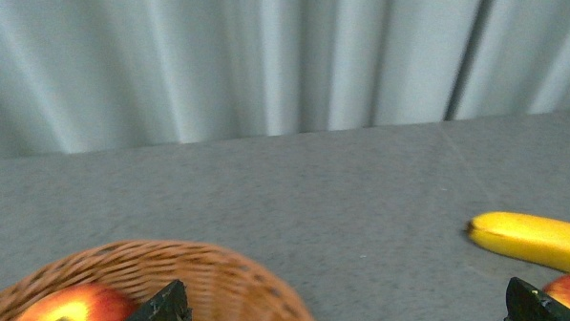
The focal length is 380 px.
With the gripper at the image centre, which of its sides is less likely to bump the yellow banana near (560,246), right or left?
left
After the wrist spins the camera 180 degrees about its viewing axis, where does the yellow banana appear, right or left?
left
